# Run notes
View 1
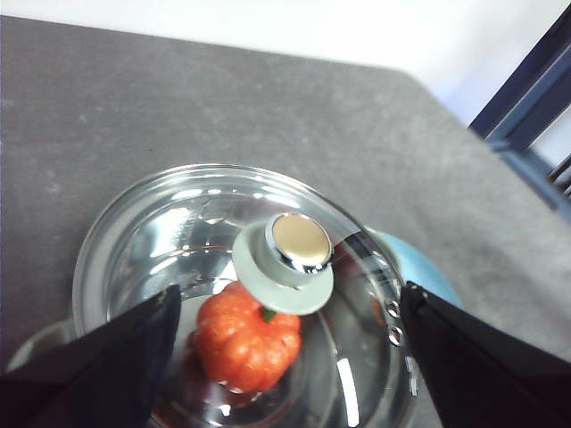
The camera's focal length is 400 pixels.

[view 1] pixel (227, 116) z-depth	63.5 cm
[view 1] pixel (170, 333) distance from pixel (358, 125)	72.9 cm
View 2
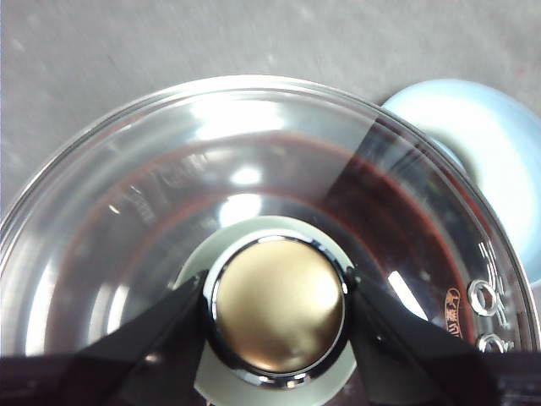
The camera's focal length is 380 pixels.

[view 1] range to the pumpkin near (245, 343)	28.5 cm
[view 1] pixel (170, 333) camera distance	11.8 cm
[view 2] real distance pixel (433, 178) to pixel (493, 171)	22.7 cm
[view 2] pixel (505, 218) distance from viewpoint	35.5 cm
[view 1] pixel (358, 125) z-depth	79.6 cm
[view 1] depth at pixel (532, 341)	56.9 cm
